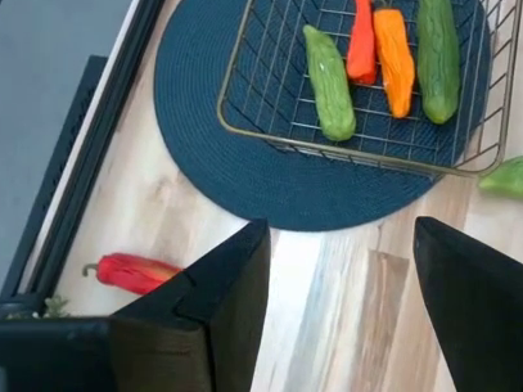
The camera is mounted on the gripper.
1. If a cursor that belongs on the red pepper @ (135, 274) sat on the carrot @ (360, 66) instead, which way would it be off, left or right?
right
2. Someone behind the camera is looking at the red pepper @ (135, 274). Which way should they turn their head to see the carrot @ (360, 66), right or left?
right
